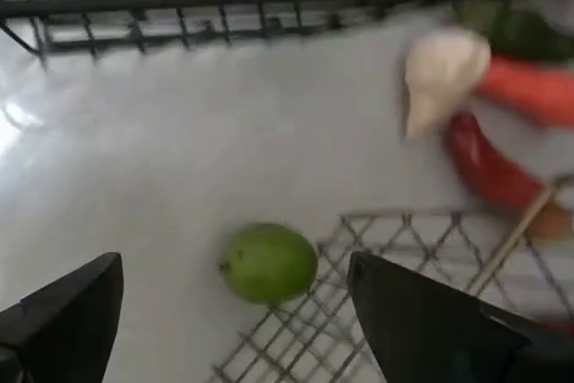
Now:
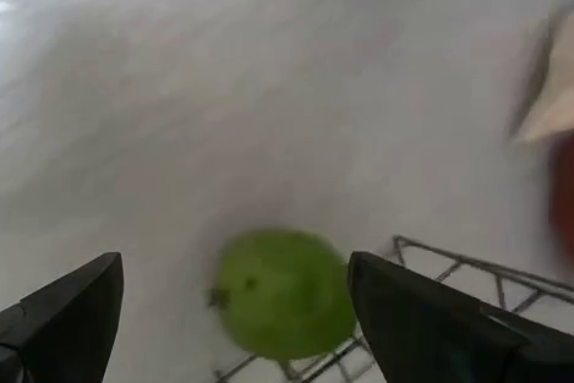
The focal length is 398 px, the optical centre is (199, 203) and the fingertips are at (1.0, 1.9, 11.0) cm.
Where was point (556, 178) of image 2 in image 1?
[451, 151]
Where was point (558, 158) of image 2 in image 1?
[447, 139]
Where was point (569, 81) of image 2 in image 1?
[416, 93]
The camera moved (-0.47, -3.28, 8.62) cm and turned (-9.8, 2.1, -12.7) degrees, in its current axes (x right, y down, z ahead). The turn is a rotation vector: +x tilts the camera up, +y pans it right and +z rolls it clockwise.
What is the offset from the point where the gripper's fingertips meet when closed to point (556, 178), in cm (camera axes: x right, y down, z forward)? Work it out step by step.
Same point in image 1: (451, 151)
Lens distortion: small
With the camera's turn undone = (451, 151) rotated by (9.8, -2.1, 12.7) degrees = (450, 138)
Parallax in x = 450 - 556 = -106 px
Pixels from centre = 450 - 199 = 251 px
Depth = (focal length * move right - pixels from centre * move ahead) / parallax = (398 * (-0.47) - 251 * 8.62) / (-106) = (-187.06 - 2163.62) / (-106) = -2350.68 / (-106) = 22.2 cm
Right of the camera ~ 20.2 cm
Down from the camera ~ -1.4 cm
Offset = (right, down, depth) - fingertips = (20.2, -1.4, 22.2) - (1.0, 1.9, 11.0) = (19.2, -3.3, 11.2) cm
Between the fingers? no
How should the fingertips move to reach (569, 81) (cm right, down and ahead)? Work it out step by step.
Same point in image 1: (416, 93)
Lens distortion: small
With the camera's turn undone = (416, 93) rotated by (9.8, -2.1, 12.7) degrees = (435, 71)
Parallax in x = 435 - 569 = -134 px
Pixels from centre = 435 - 199 = 236 px
Depth = (focal length * move right - pixels from centre * move ahead) / parallax = (398 * (-0.47) - 236 * 8.62) / (-134) = (-187.06 - 2034.32) / (-134) = -2221.38 / (-134) = 16.6 cm
Right of the camera ~ 15.7 cm
Down from the camera ~ -5.2 cm
Offset = (right, down, depth) - fingertips = (15.7, -5.2, 16.6) - (1.0, 1.9, 11.0) = (14.7, -7.1, 5.6) cm
Between the fingers? no
